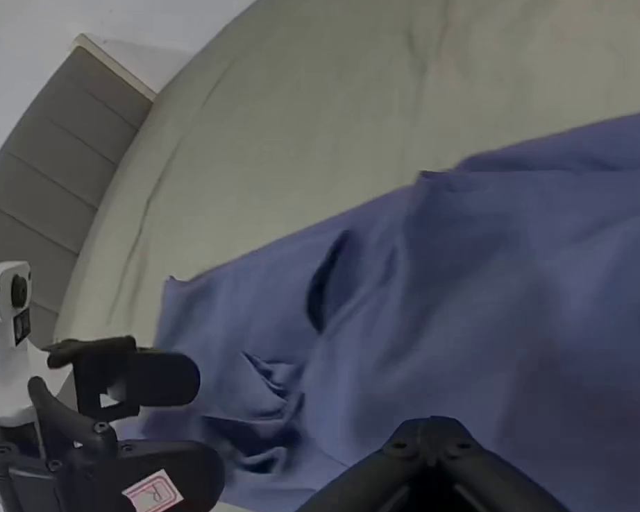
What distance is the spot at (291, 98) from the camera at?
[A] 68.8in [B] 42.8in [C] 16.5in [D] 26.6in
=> [C]
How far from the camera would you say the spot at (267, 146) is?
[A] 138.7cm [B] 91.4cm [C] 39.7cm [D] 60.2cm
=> [C]
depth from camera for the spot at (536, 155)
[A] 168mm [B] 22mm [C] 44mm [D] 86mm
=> [A]
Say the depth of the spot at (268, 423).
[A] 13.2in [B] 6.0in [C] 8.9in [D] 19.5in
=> [C]
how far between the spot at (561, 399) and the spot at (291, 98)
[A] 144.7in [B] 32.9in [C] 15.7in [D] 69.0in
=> [C]
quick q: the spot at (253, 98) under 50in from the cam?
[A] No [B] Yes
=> [B]
